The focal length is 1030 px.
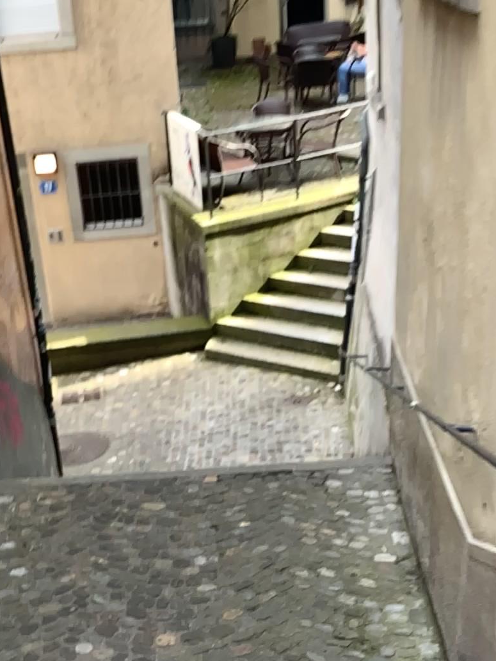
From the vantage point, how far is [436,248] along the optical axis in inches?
175

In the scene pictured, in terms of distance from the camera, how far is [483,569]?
3.43 metres

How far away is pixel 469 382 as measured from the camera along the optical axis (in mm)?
3746

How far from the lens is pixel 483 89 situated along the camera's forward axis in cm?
330

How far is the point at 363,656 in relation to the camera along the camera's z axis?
4.33 metres

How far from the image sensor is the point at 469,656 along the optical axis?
3751 mm

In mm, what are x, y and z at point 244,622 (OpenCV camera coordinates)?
(-16, 1339, 4611)

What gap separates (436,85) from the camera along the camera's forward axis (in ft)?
14.5

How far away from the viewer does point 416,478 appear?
4938mm

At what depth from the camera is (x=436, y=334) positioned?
4.51 metres

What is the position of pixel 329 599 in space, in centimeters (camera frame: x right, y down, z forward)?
(39, 125, 473)
